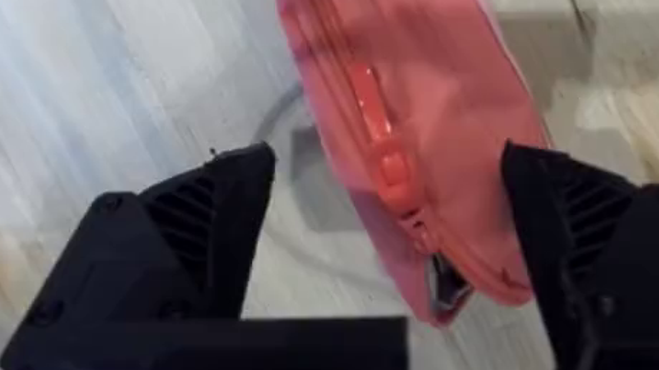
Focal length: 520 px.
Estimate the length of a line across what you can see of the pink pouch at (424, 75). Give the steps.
Actual size ≈ 8.9 cm
Edges: (319, 125), (500, 40)
Size in pixels = √((500 - 319)² + (125 - 40)²) = 200 px
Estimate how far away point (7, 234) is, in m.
0.34
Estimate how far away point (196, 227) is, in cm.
14.2
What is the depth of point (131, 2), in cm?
29.3
